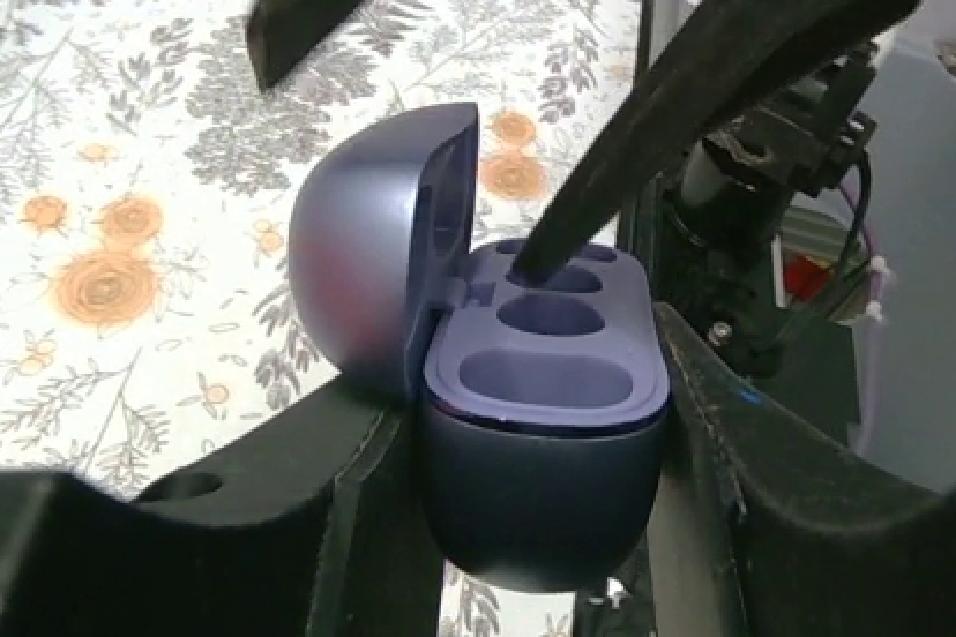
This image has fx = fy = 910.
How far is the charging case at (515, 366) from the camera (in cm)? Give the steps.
Real size ≈ 5.6 cm
Edge pixels: (367, 127), (630, 551)
Size in pixels = sqrt((630 - 367)^2 + (551 - 127)^2) = 499 px
Distance from the camera = focal length * real size / size in pixels = 910 * 5.6 / 499 = 10.2 cm
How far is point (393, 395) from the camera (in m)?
0.098
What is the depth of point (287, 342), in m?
0.417
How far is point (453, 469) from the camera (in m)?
0.092
